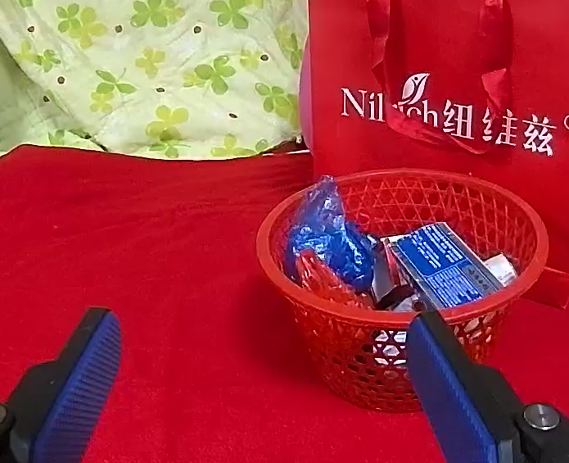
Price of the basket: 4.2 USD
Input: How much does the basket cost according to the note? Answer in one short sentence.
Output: The basket costs 4.2 USD.
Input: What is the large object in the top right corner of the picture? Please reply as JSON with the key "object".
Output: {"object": "shopping bag"}
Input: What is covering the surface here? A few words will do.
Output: A plain red cloth
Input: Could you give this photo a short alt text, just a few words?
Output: Robot gripper near a basket of small items
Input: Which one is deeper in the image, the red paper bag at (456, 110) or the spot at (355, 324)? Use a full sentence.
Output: Comparing the red paper bag at (456, 110) and the spot at (355, 324), the more distant object is the red paper bag at (456, 110).
